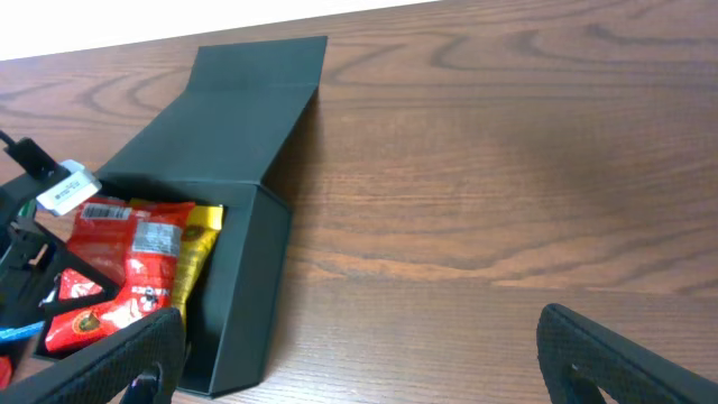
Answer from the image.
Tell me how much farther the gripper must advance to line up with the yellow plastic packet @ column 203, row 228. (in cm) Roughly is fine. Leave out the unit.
28
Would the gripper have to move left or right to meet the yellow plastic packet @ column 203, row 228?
left
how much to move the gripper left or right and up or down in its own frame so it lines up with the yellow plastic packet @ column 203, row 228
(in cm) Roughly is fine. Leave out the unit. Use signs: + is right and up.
[-17, -12]
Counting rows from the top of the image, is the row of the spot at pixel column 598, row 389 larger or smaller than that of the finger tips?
larger
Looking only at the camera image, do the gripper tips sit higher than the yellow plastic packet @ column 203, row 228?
no
